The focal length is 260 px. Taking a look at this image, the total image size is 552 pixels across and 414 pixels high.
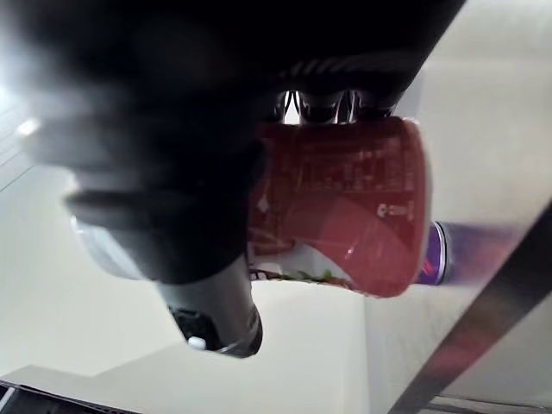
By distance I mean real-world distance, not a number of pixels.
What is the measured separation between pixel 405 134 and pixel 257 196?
0.165ft

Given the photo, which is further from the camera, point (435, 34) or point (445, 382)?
point (445, 382)

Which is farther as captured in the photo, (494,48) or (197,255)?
(494,48)

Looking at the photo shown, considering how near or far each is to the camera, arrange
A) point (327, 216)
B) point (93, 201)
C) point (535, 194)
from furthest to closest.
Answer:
point (535, 194) > point (327, 216) > point (93, 201)

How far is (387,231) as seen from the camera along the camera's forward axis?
82mm

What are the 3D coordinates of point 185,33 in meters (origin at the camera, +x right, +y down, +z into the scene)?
(-0.013, -0.028, 0.040)

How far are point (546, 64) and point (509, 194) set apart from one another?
0.083 metres

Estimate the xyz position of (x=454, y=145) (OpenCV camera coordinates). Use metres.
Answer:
(0.167, -0.065, 0.237)

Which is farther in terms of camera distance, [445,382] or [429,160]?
[445,382]

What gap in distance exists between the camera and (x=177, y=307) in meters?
0.078

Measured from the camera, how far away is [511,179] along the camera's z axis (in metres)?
0.138

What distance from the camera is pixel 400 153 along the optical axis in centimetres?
8.1

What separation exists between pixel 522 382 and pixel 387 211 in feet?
0.790

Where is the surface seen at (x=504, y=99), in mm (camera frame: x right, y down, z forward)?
(156, -78, 172)

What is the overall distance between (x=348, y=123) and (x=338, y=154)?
0.042 feet

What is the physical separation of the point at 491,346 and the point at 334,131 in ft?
0.623

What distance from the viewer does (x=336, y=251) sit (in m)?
0.084

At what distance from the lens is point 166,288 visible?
0.073m

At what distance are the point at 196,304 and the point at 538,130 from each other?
0.579 ft

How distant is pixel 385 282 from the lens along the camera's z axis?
8.6cm

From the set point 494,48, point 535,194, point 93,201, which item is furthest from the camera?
point 494,48

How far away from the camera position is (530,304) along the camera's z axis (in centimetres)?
13.3

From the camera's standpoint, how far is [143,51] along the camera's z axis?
0.040m
